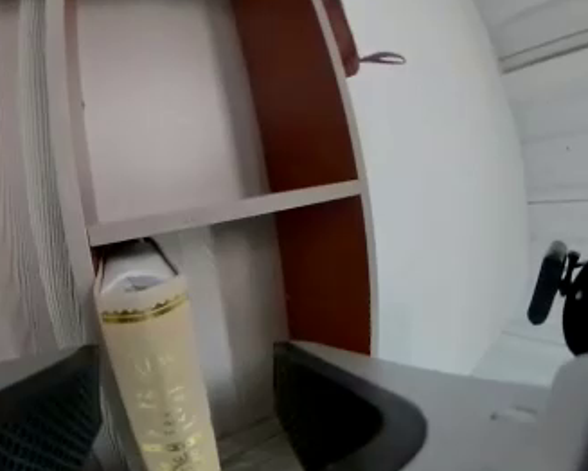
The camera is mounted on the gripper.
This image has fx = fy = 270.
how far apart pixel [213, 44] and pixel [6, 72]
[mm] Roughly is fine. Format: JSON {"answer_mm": 241}
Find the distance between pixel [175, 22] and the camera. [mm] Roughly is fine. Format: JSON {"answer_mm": 247}
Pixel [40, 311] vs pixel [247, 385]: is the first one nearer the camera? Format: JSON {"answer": true}
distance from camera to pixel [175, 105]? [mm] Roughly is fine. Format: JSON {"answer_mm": 254}
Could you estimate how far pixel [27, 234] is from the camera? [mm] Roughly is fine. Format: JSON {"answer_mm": 169}
